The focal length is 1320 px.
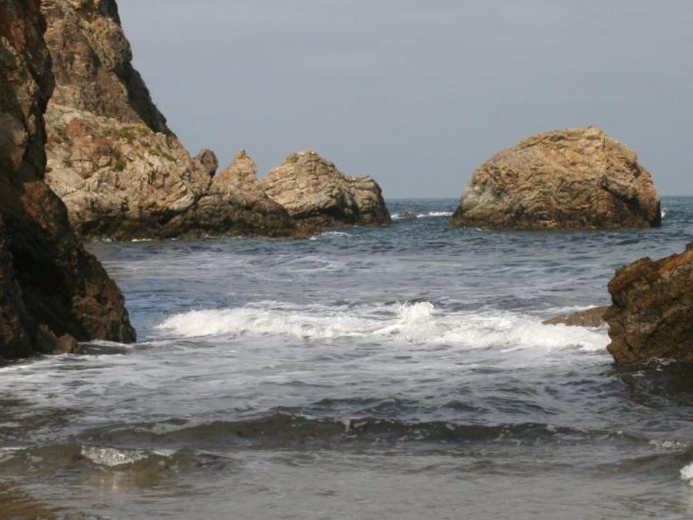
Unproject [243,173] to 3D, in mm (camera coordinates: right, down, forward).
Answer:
(-5383, -4500, 68602)

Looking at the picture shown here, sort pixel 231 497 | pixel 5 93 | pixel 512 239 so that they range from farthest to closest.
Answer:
pixel 512 239, pixel 5 93, pixel 231 497

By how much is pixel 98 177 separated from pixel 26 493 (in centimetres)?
5041

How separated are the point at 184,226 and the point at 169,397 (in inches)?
1828

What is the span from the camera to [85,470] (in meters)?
10.3

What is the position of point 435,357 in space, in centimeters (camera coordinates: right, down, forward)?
(121, 132, 1799)

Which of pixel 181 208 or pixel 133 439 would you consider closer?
pixel 133 439

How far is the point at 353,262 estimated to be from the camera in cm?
3987

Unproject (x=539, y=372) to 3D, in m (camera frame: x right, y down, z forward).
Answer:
(2.38, 1.38, 16.36)

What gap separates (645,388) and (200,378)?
5183 mm

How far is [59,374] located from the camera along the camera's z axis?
1591 centimetres

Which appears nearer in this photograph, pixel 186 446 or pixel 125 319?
pixel 186 446

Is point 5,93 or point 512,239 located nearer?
point 5,93

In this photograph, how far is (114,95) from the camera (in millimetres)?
71746

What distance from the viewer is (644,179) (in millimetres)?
67136

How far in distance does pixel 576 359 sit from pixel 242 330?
6047mm

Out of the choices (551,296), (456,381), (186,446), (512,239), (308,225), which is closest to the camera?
(186,446)

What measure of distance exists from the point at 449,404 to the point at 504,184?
55165 mm

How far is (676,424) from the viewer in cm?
1276

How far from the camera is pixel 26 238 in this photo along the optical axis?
18.3 metres

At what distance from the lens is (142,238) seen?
5879 cm

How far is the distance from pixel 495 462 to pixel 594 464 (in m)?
0.80

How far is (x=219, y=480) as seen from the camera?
1002 centimetres
